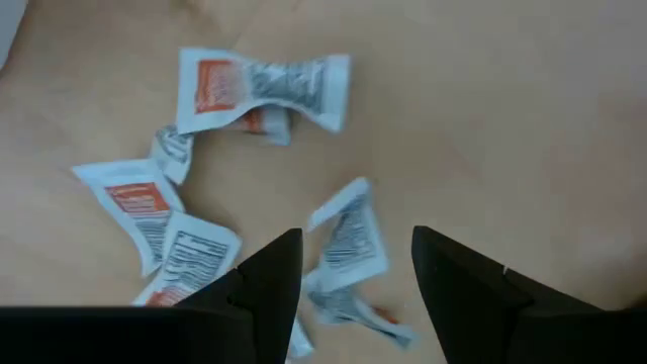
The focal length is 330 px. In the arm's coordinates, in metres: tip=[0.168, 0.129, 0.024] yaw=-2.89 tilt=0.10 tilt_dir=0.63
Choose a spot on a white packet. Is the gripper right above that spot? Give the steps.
White packet: pixel (233, 84)
Where the gripper would land: (355, 204)
Gap right in the picture ≈ -0.046 m
Gap up in the picture ≈ 0.047 m
Picture right, in the arm's axes = (cos(yaw), sin(yaw)) = (cos(-2.89), sin(-2.89)) = (-0.969, -0.249)
Picture up, in the arm's axes = (-sin(yaw), cos(yaw)) = (0.249, -0.969)
Move = gap right · picture right + gap up · picture up = -0.046 · (-0.969, -0.249) + 0.047 · (0.249, -0.969) = (0.056, -0.034) m
Target = tip + move = (0.168, 0.129) + (0.056, -0.034) = (0.224, 0.095) m
Distance to move = √(0.056² + (-0.034)²) = 0.066 m
Lined up (within 0.02 m)? 0.066 ≥ 0.02, so no
